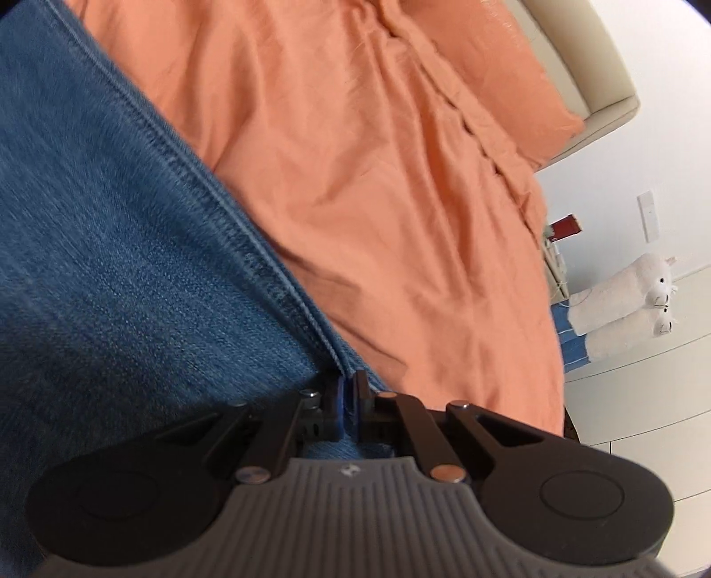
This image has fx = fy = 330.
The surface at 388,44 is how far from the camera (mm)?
405
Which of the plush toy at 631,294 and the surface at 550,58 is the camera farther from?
plush toy at 631,294
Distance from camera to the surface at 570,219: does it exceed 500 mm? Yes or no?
yes
